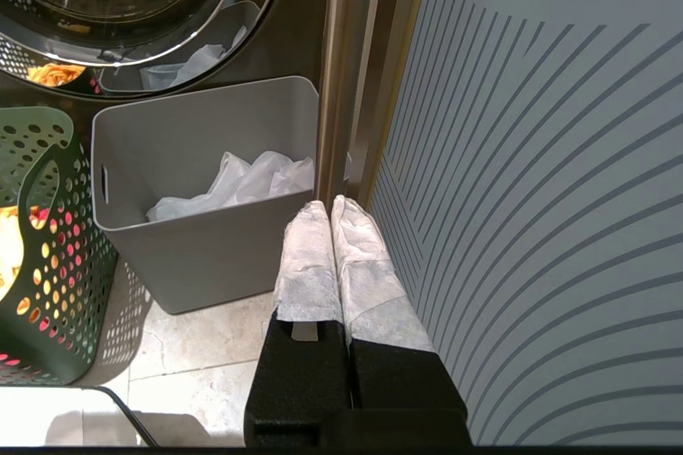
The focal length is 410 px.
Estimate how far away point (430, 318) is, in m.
0.338
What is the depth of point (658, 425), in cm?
14.6
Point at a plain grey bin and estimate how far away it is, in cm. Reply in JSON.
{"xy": [202, 256], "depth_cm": 62.1}
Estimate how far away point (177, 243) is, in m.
0.575
